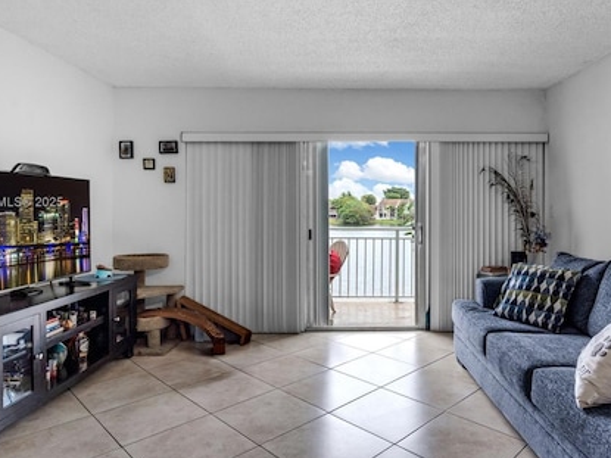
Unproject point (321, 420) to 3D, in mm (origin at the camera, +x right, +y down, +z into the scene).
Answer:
(107, 1121, 2535)

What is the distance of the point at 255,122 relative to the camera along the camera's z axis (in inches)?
162

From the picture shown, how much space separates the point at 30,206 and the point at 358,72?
262 centimetres

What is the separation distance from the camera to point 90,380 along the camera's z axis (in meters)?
3.24

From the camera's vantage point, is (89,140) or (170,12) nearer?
(170,12)

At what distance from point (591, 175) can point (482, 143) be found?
106 cm

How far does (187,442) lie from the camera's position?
2.37 metres

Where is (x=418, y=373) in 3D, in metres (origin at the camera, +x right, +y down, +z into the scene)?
(0.87, 1.08, 3.16)

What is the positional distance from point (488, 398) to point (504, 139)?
246 cm

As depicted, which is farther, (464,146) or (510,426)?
(464,146)

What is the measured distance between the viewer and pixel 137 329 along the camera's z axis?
376 centimetres

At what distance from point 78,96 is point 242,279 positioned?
7.06 ft

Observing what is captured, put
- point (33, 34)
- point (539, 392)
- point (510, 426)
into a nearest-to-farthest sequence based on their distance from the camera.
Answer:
point (539, 392) < point (510, 426) < point (33, 34)

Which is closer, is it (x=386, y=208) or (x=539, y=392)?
(x=539, y=392)

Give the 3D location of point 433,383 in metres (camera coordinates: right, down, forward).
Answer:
(0.92, 1.09, 2.96)

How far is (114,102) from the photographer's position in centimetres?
416

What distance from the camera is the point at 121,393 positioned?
301 cm

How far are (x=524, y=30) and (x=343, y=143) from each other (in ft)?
6.74

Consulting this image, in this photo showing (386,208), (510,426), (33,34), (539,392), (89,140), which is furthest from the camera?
(386,208)

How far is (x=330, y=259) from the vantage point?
4.63m

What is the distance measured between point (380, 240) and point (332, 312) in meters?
1.32

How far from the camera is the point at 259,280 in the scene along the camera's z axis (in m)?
4.23

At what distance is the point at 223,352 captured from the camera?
3699mm
